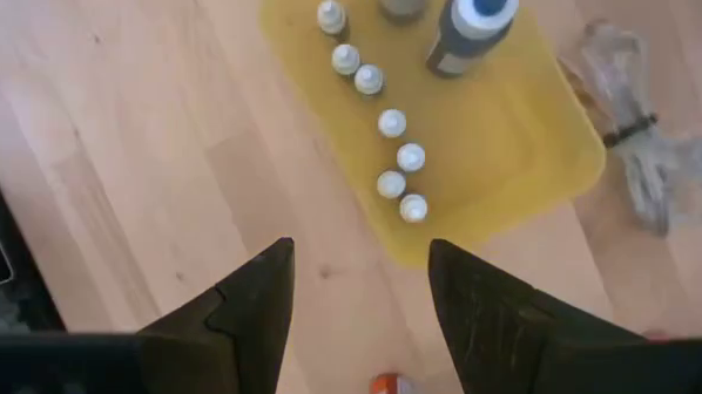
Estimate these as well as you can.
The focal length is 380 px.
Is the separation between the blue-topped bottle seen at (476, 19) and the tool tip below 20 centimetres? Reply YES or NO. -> YES
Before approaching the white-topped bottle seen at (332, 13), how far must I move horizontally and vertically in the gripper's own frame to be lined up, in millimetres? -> Move 11 millimetres to the left and 81 millimetres up.
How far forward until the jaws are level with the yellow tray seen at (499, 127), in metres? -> 0.175 metres ahead.
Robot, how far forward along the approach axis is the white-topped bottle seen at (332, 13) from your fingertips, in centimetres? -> Looks like 16.4 centimetres.
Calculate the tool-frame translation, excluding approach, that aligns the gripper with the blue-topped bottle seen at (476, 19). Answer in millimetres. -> To center the blue-topped bottle seen at (476, 19) on the tool axis, the gripper moves 54 millimetres to the right and 72 millimetres up.
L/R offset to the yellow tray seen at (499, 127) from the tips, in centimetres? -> Best guess: 10.8 centimetres to the right.
